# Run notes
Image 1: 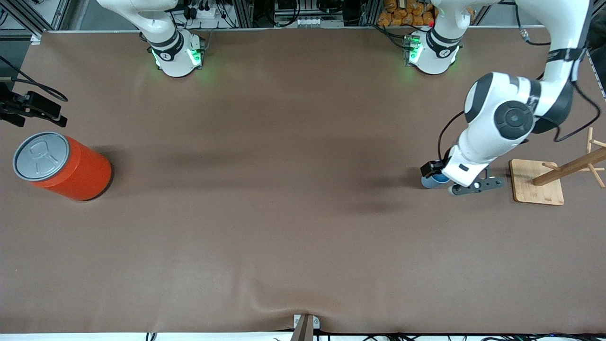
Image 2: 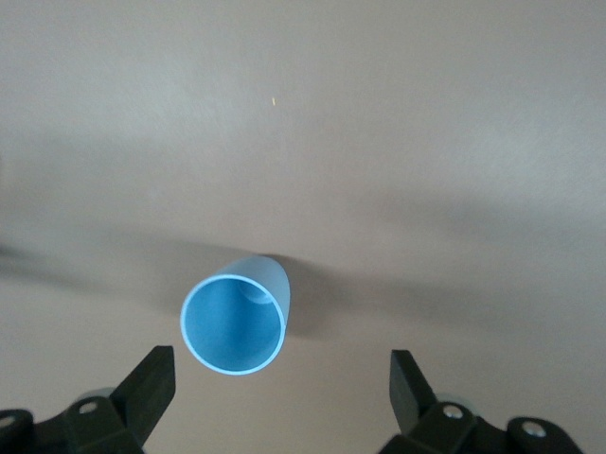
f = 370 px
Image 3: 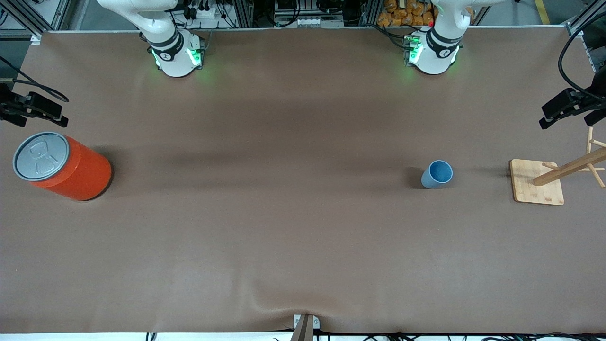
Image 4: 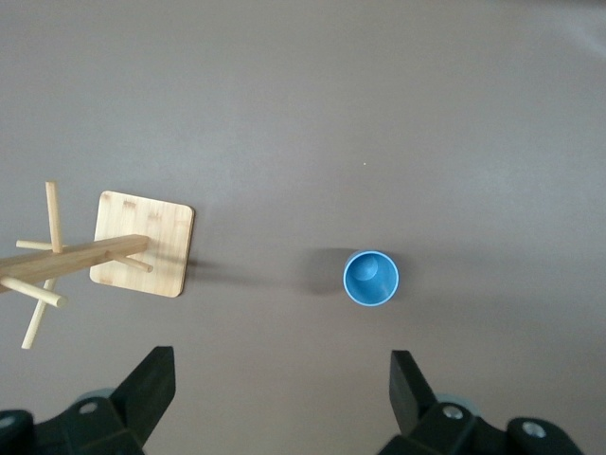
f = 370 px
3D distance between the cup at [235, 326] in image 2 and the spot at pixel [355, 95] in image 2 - 23 cm
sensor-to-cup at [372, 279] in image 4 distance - 62 cm
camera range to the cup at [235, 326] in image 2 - 33 cm
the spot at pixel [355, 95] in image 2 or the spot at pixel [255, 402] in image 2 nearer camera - The spot at pixel [355, 95] in image 2
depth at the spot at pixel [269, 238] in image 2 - 36 cm
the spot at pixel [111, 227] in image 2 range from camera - 37 cm
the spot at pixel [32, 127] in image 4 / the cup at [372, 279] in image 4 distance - 63 cm
